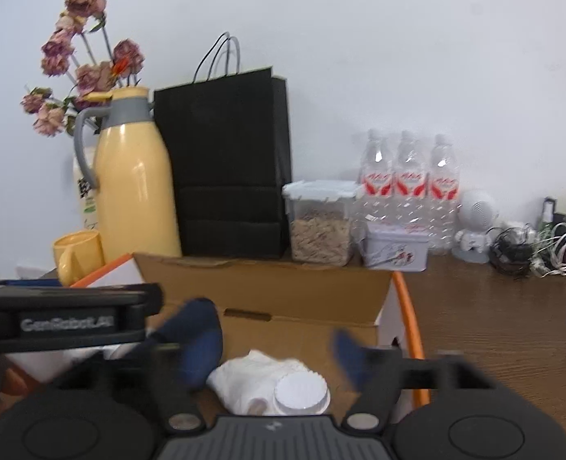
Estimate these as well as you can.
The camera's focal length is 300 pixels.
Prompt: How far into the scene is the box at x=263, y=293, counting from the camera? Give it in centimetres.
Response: Around 33.5 cm.

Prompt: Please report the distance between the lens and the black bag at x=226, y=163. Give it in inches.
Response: It's 20.1 in away.

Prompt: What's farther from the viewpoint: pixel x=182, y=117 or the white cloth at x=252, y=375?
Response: Pixel x=182, y=117, it's more distant.

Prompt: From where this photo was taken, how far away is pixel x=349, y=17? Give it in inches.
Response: Around 19.0 in.

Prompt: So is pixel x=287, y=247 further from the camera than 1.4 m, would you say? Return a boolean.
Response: false

